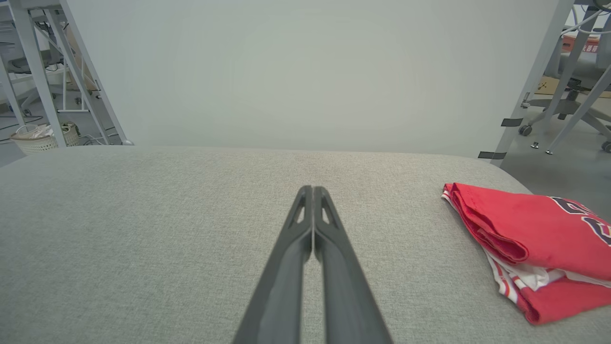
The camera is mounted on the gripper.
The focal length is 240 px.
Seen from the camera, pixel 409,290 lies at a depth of 22.8 centimetres.
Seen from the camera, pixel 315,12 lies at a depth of 52.4 centimetres.
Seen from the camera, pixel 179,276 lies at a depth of 24.3 centimetres.
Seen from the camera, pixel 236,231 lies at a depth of 29.3 centimetres.
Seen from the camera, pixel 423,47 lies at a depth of 52.0 centimetres.
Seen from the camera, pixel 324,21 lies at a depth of 53.0 centimetres.
